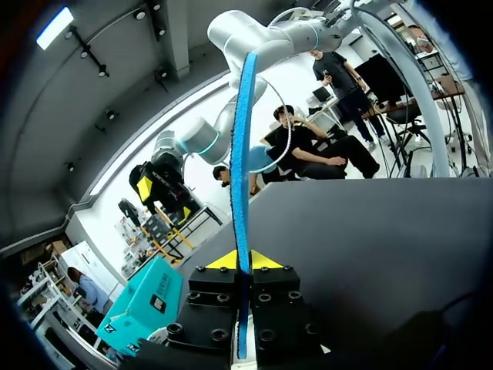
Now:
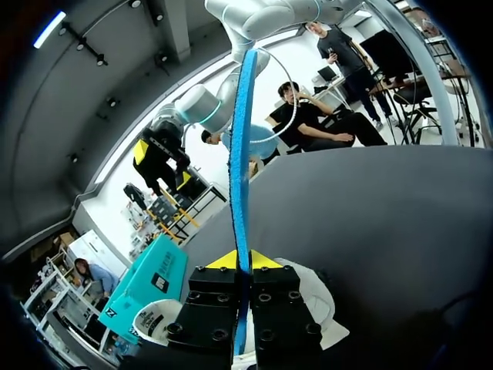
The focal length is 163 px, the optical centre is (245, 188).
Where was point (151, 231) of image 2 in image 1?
[144, 248]
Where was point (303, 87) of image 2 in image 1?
[297, 108]
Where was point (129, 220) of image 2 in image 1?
[123, 235]
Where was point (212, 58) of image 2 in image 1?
[211, 78]
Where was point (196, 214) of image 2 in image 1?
[189, 234]
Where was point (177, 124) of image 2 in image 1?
[177, 156]
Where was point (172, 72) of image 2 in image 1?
[171, 89]
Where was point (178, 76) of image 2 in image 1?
[176, 94]
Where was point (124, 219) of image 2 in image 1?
[117, 233]
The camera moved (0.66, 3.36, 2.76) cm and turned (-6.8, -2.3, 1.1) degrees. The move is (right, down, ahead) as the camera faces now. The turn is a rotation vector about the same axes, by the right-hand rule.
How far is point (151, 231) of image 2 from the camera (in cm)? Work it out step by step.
Match in image 1: (144, 248)
Lens distortion: too large to triangulate
Depth ≈ 293.2 cm
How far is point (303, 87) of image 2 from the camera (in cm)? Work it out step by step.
Match in image 1: (297, 108)
Lens distortion: too large to triangulate
Depth ≈ 307.1 cm
